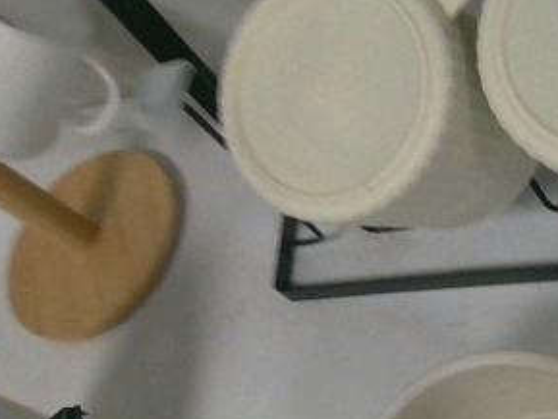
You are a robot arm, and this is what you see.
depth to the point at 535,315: 32 centimeters
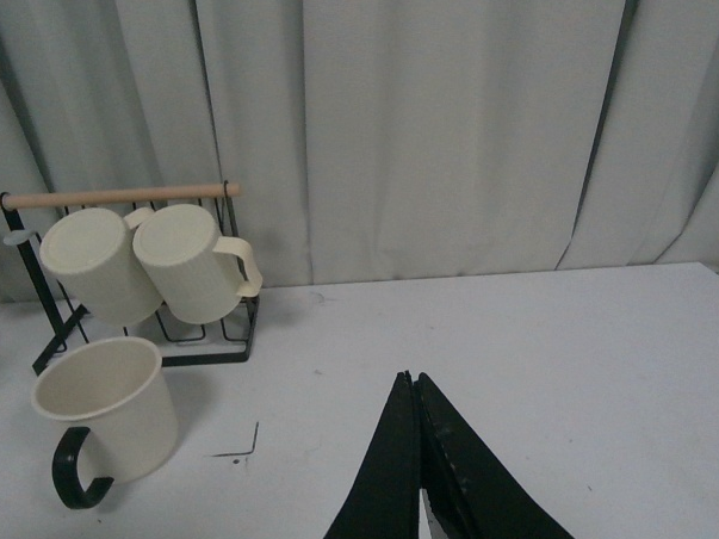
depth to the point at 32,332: 57 centimeters
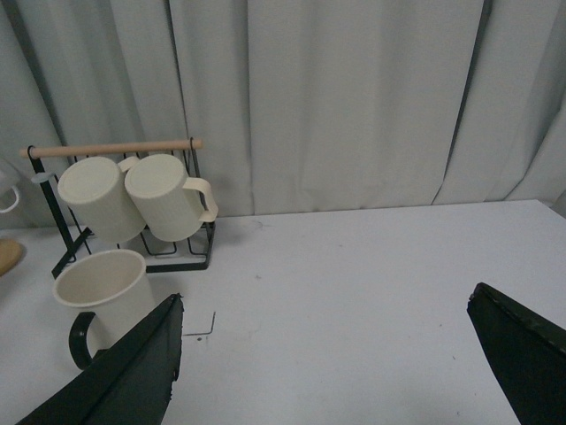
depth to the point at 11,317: 45 centimeters
